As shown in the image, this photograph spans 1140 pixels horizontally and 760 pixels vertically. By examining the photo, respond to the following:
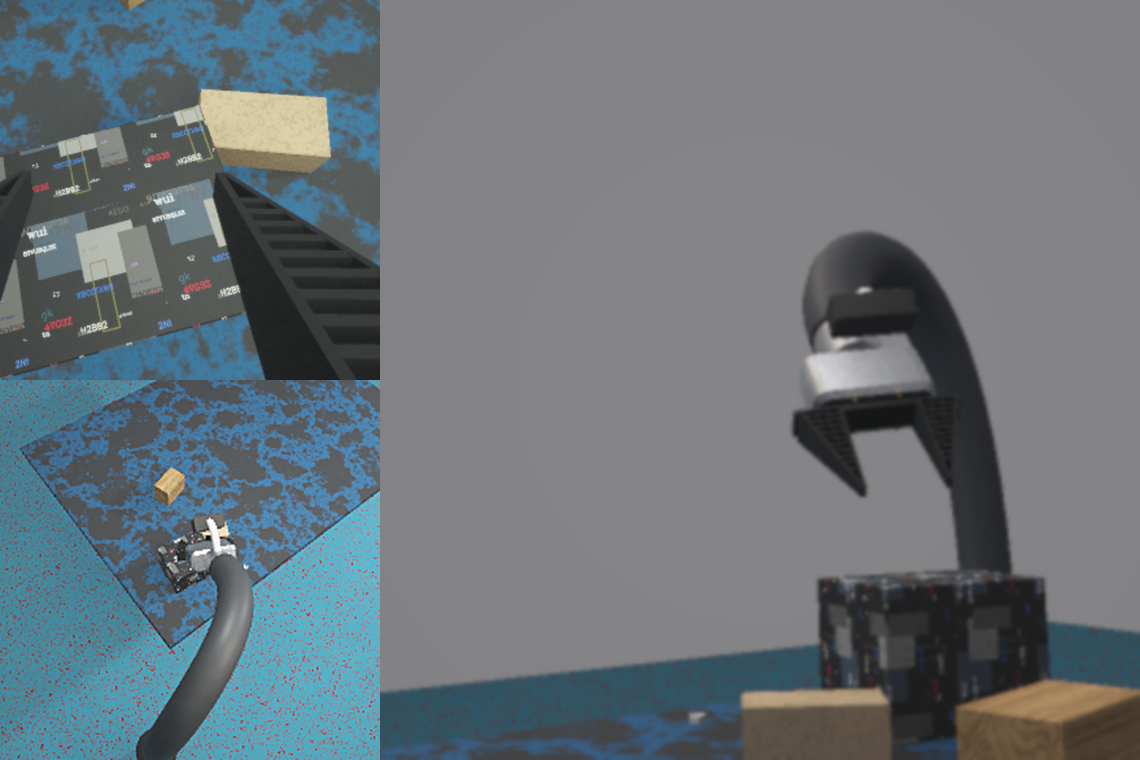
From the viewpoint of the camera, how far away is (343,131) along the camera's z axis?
0.991ft

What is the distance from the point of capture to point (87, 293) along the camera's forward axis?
166mm

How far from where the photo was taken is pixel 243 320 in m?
0.26

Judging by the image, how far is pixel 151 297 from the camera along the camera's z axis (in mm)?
168

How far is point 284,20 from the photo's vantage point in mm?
325

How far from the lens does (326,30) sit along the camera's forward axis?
325 mm

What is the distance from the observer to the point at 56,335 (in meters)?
0.16
